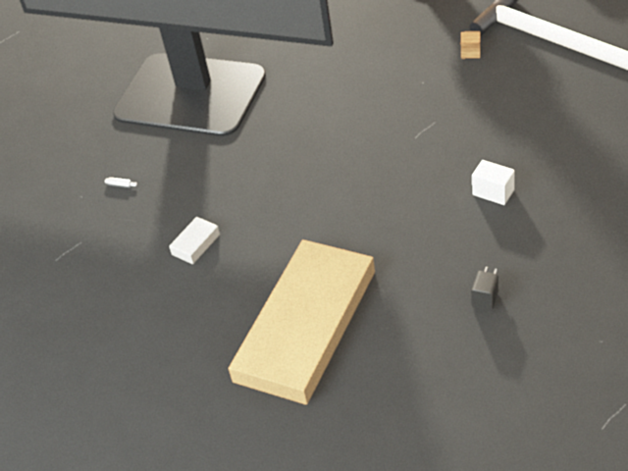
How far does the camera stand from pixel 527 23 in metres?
1.84

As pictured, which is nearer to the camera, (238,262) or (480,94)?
(238,262)

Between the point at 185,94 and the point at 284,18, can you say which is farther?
the point at 185,94

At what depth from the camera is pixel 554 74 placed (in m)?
1.78

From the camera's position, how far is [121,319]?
155.0 cm

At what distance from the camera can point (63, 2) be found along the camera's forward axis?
178.2cm

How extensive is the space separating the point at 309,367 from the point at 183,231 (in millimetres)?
322

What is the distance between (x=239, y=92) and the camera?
1.83 metres

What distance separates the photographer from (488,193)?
1.60 m

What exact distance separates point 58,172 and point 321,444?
66.7 cm

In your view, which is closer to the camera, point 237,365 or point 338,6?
point 237,365

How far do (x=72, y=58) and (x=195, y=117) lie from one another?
306mm

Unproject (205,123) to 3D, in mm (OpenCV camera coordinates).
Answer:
(-171, -178, 1787)

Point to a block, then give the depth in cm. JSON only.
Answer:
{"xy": [194, 240], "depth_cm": 160.4}

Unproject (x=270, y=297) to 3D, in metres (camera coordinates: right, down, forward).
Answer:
(-0.058, 0.083, 1.501)

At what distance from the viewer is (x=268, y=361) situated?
4.694 feet

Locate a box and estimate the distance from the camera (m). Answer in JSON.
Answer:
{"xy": [302, 322], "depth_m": 1.466}

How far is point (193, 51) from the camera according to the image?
178.4cm

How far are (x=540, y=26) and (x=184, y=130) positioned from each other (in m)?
0.60
